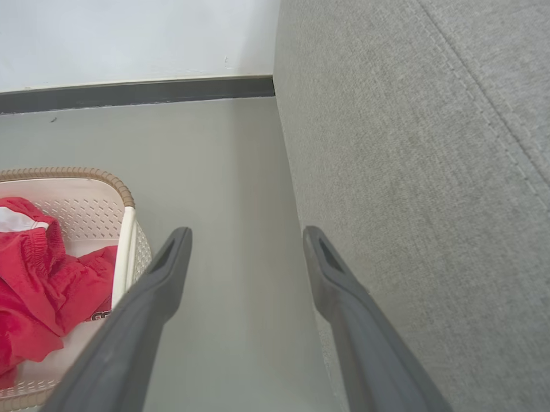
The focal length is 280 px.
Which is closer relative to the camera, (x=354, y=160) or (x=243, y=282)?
(x=354, y=160)

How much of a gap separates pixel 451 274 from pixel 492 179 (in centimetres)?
4.1

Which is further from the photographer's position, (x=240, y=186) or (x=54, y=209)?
(x=240, y=186)

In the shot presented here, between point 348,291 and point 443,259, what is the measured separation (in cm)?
6.7

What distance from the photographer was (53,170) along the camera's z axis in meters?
0.299

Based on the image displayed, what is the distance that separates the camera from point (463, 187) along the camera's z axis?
0.389 feet

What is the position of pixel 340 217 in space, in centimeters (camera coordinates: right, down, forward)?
(4.7, 0.8, 20.0)

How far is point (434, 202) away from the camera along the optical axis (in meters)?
0.127

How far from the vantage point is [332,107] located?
21.4cm

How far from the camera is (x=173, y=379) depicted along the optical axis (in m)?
0.333

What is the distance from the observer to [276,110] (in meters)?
0.574

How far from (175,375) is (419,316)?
0.332m

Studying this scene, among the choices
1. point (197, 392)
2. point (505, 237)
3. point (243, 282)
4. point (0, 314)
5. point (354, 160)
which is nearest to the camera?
point (505, 237)

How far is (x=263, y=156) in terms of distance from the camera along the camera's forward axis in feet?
1.688

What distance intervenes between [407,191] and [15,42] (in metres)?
0.648

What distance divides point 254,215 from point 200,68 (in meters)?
0.301

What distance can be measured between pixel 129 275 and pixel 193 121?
1.276 feet

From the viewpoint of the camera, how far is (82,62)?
490 millimetres

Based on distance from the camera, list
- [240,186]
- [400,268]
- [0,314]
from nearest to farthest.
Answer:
1. [400,268]
2. [0,314]
3. [240,186]

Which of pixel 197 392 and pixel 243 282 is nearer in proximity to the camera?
pixel 197 392

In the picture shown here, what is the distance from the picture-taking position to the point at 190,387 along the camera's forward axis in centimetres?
32.9

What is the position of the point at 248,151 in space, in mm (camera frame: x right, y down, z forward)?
(-47, -100, 519)

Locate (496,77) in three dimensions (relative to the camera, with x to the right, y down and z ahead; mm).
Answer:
(94, -55, 123)
